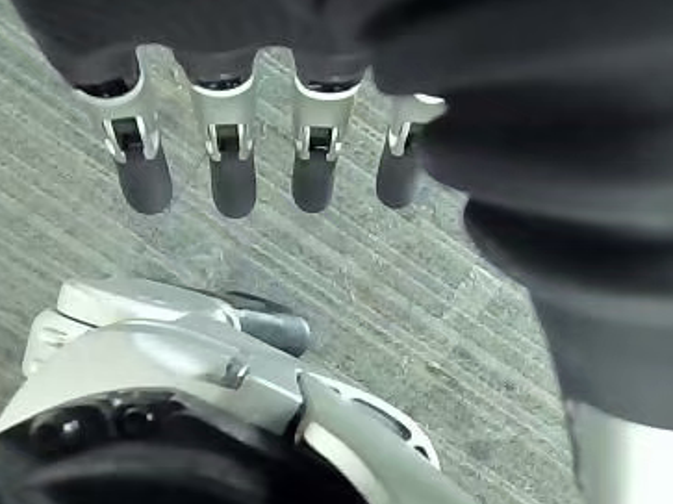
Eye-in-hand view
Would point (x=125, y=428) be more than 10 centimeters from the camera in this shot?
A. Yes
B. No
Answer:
A. Yes
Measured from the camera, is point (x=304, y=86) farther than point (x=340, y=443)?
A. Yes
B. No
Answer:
A. Yes
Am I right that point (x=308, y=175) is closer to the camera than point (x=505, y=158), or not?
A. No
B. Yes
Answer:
A. No
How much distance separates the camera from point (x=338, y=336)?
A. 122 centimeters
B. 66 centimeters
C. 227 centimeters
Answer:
B. 66 centimeters
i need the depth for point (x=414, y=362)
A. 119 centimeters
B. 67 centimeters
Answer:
B. 67 centimeters
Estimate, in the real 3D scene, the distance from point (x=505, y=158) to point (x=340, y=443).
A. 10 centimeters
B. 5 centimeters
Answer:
A. 10 centimeters
